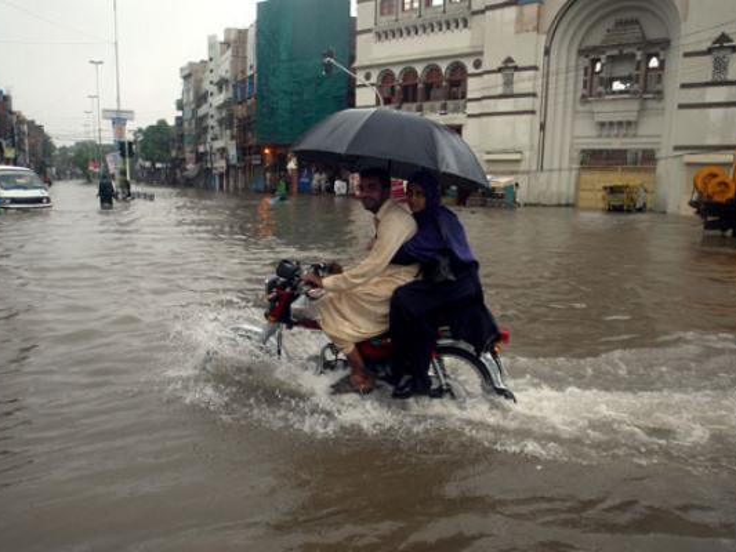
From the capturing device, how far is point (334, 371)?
4844 mm

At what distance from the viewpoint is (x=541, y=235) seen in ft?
60.8

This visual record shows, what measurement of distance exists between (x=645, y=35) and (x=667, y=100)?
3726 millimetres

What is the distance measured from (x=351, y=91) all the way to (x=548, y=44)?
715 inches

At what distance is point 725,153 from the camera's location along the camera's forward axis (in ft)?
98.9

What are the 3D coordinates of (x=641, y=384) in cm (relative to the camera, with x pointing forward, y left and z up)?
(538, -235, -93)

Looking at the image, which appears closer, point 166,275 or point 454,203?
point 166,275

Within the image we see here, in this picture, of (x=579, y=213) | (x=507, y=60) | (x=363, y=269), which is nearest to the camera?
(x=363, y=269)

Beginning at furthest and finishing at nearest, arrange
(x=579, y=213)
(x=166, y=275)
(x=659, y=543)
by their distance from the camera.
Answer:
1. (x=579, y=213)
2. (x=166, y=275)
3. (x=659, y=543)

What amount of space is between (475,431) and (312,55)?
4930 centimetres

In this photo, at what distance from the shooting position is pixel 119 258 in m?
11.5

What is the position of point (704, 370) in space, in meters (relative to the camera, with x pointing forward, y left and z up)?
(5.81, -3.11, -0.87)

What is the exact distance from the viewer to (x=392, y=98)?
42506 millimetres

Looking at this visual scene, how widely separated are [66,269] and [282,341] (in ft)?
21.0

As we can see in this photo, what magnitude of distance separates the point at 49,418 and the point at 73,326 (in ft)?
8.70

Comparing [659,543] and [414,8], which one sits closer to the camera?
[659,543]

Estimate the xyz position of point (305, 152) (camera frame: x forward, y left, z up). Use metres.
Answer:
(4.73, 0.49, 0.97)

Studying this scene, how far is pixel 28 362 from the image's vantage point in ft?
17.7

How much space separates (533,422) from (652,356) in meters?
2.55

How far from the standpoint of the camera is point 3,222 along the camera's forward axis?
60.1 ft

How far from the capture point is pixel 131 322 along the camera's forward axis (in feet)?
22.5

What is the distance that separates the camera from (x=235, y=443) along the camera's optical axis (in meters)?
3.92
